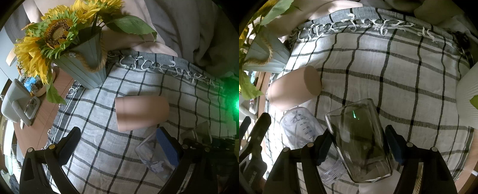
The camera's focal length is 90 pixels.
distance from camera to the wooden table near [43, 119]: 27.4 centimetres.
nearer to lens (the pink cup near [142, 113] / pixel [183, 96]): The pink cup near [142, 113].
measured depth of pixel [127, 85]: 27.2 centimetres.
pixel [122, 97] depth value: 17.9 centimetres.
